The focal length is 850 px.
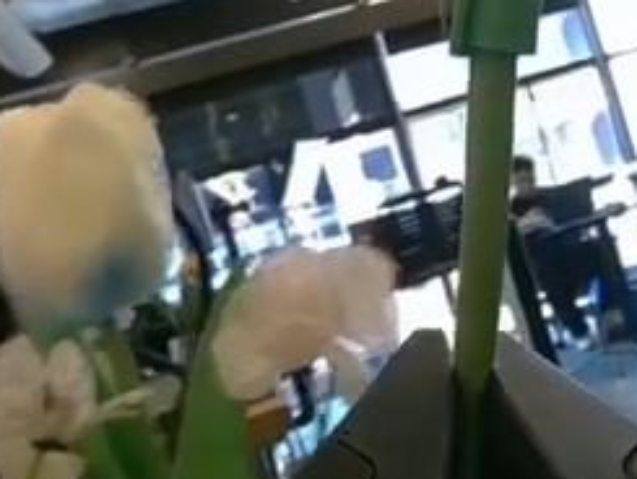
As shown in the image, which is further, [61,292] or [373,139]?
[373,139]

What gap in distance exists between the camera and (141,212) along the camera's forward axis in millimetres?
172

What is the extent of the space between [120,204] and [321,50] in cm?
484.4

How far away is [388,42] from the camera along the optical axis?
489.1cm

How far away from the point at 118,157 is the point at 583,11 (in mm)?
5174

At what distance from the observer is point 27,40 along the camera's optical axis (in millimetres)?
3977

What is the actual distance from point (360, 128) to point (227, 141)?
2.507ft

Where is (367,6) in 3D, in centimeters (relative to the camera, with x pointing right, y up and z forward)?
(29.1, 134.2, 485.6)

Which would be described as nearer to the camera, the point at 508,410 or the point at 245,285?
the point at 508,410

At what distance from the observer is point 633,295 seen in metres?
4.524

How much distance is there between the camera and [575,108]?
4899mm

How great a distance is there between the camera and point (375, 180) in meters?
4.859

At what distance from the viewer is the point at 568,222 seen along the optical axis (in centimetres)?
448.4

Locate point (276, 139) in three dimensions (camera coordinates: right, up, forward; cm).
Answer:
(-22.9, 57.6, 490.3)

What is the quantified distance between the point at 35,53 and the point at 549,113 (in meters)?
2.827

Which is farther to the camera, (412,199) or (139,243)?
(412,199)

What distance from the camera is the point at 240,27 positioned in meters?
4.893
